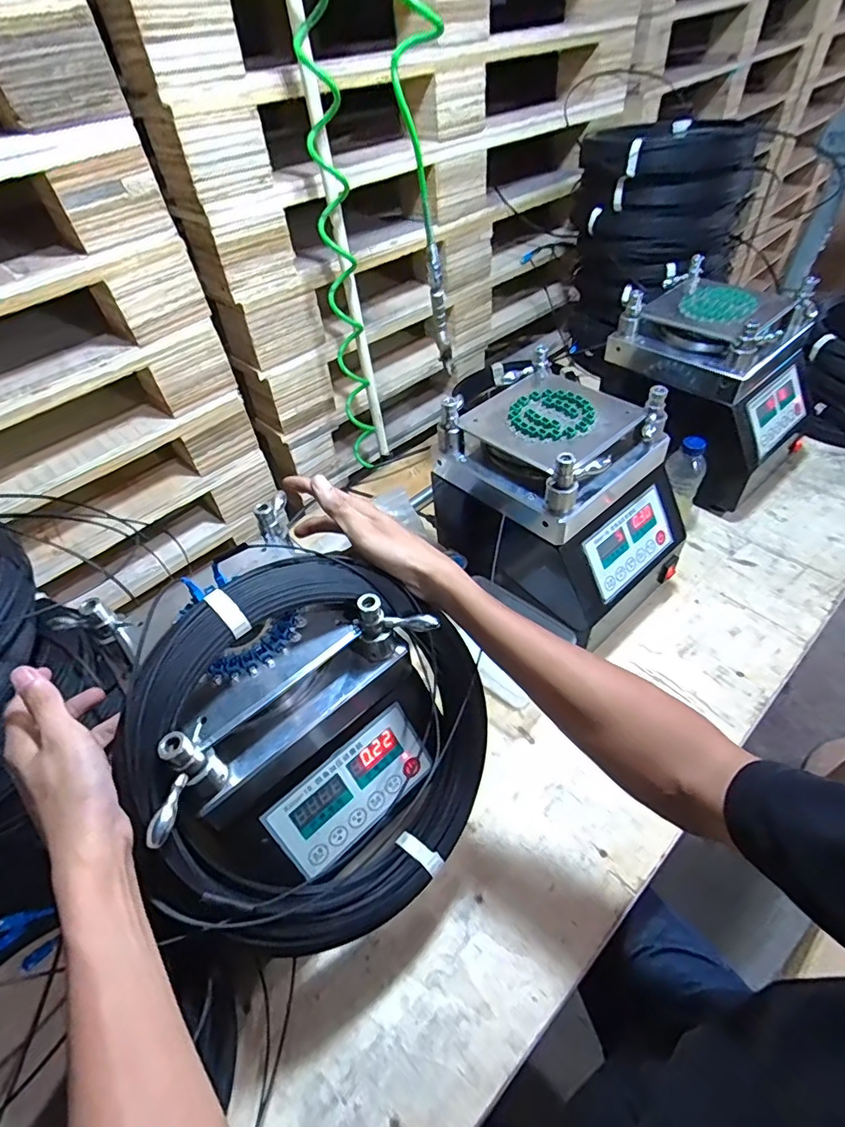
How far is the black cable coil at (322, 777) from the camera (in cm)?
43.2
